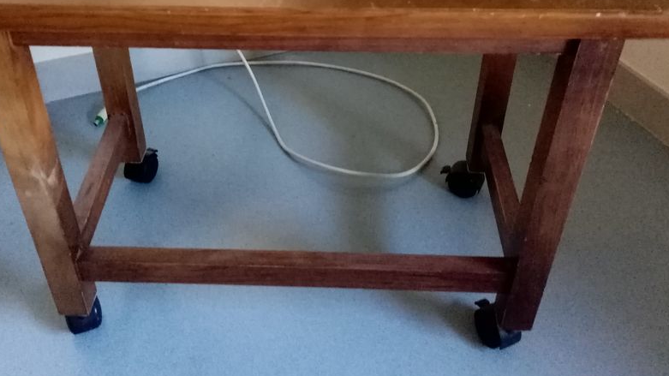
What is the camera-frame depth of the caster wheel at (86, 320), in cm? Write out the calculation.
Edges: (68, 329), (101, 308)
Physical size across the line of sight: about 5.7 cm
Size in the image = sqrt((101 - 68)^2 + (329 - 308)^2) = 39 px
Focal length: about 640 px
Distance from the camera = focal length * physical size / size in the image = 640 * 5.7 / 39 = 93.5 cm
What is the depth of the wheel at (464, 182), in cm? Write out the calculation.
Edges: (440, 173), (483, 173)
Physical size across the line of sight: about 7.6 cm
Size in the image = 483 - 440 = 43 px
Distance from the camera = focal length * physical size / size in the image = 640 * 7.6 / 43 = 113.1 cm
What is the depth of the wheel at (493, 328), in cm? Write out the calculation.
Edges: (474, 302), (515, 344)
Physical size across the line of sight: about 8.4 cm
Size in the image = sqrt((515 - 474)^2 + (344 - 302)^2) = 59 px
Distance from the camera = focal length * physical size / size in the image = 640 * 8.4 / 59 = 91.1 cm
